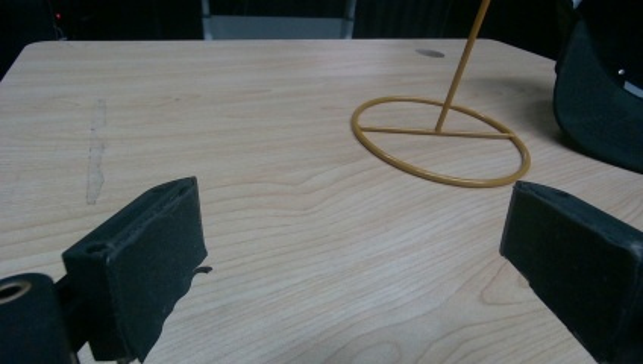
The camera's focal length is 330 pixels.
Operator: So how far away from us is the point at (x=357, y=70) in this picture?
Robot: 43.9 centimeters
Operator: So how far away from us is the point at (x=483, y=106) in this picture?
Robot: 37.9 centimeters
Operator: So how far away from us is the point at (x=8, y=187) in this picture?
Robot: 19.5 centimeters
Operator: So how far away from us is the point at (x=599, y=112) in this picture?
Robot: 29.9 centimeters
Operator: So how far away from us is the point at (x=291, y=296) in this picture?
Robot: 15.4 centimeters
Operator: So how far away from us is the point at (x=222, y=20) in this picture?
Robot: 157.8 centimeters
